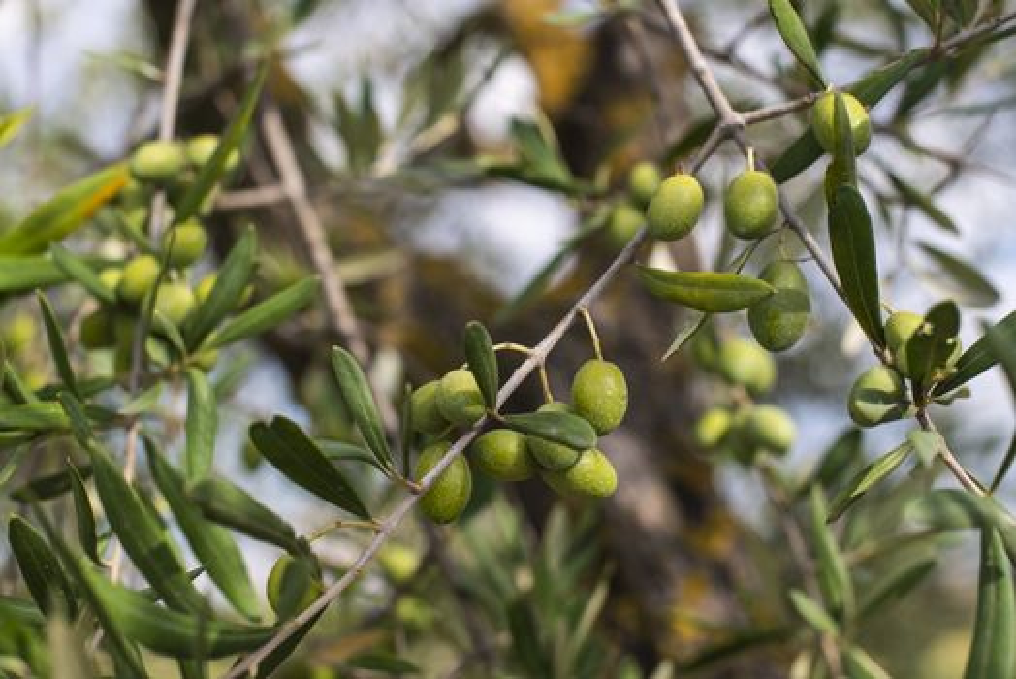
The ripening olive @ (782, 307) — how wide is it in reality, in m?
Somewhere near 0.015 m.

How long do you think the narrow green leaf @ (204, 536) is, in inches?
Maybe 2.0 in.

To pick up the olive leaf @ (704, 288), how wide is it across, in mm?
Best guess: 10 mm.

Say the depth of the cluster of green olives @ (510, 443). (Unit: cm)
Estimated at 42.9 cm.

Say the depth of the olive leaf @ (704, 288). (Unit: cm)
Looks like 42.5 cm.

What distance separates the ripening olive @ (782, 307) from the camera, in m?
Roughly 0.433 m.

